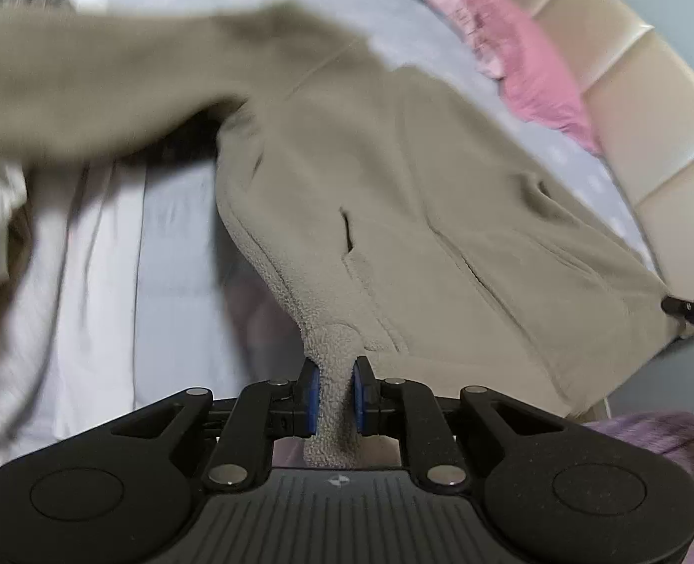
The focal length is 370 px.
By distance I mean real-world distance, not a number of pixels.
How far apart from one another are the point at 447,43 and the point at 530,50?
0.860 ft

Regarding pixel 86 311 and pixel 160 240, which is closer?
pixel 86 311

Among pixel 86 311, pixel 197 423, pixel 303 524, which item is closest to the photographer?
pixel 303 524

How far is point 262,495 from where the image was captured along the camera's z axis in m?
0.05

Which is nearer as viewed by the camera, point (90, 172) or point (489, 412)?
point (489, 412)

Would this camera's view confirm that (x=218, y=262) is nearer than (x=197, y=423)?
No

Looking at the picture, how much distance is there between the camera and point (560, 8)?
1.03 m

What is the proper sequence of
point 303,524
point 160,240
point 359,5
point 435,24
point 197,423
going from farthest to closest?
point 435,24 > point 359,5 > point 160,240 > point 197,423 > point 303,524

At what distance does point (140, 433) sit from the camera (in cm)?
7.2

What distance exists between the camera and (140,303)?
29.9 cm

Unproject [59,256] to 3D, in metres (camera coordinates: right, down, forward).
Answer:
(-0.262, -0.022, 0.263)

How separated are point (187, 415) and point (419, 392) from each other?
0.06 meters

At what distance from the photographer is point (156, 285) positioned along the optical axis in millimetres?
312

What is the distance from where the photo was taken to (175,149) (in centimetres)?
36.5

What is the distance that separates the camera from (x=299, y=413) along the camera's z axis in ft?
0.31

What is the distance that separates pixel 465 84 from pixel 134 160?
81.3cm

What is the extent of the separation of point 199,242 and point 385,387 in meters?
0.29

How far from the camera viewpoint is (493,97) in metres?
0.85

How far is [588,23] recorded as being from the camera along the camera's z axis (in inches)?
37.17

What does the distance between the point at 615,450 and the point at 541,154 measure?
949 millimetres

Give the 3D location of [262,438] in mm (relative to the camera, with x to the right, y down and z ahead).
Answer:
(-18, 33, 72)

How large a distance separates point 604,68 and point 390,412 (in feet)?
4.96

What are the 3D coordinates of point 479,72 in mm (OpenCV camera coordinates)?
(389, -606, 906)
